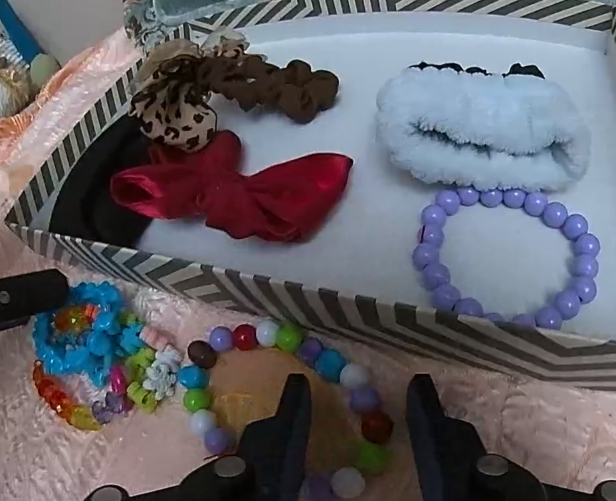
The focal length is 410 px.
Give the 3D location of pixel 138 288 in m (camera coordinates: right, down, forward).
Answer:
(-0.080, 0.016, 0.182)

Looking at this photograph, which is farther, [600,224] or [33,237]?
[33,237]

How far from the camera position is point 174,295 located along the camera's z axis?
0.562ft

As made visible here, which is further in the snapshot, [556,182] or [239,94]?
[239,94]

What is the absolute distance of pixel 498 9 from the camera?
0.209m

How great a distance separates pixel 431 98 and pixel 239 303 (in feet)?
0.328

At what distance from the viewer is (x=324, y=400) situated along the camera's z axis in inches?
4.88

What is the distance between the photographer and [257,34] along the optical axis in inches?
11.75

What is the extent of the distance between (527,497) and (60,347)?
0.185 metres

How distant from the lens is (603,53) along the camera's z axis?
186 mm

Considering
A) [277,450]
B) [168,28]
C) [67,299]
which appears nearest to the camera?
[277,450]

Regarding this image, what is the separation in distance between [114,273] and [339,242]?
10.3cm

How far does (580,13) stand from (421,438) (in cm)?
25.6

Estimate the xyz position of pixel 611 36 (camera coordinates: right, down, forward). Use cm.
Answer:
(17.8, -13.7, 17.5)

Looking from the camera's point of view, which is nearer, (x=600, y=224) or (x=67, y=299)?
(x=600, y=224)

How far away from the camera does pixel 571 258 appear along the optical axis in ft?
0.407

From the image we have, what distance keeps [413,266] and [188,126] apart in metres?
0.131

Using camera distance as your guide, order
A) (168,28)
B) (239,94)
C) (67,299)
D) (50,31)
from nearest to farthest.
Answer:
(67,299) → (239,94) → (168,28) → (50,31)

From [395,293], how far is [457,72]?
93mm

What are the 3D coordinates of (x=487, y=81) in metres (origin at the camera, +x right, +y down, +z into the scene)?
(0.068, -0.067, 0.140)

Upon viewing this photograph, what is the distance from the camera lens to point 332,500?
102 millimetres

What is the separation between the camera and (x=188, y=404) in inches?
5.20

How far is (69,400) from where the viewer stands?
0.151 m
